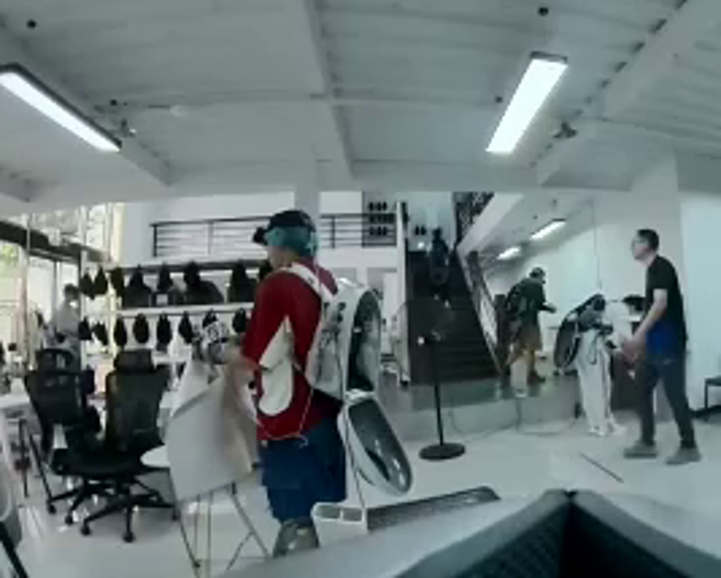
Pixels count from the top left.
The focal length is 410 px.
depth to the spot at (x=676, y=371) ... 2.20 m
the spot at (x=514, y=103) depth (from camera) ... 2.16 m
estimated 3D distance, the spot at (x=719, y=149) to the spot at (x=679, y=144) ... 0.54 m
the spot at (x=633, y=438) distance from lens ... 2.79 m
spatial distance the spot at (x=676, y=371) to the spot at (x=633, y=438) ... 0.95 m
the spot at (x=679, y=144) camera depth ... 2.97 m
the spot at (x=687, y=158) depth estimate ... 3.06 m
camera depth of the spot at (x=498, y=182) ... 4.13 m
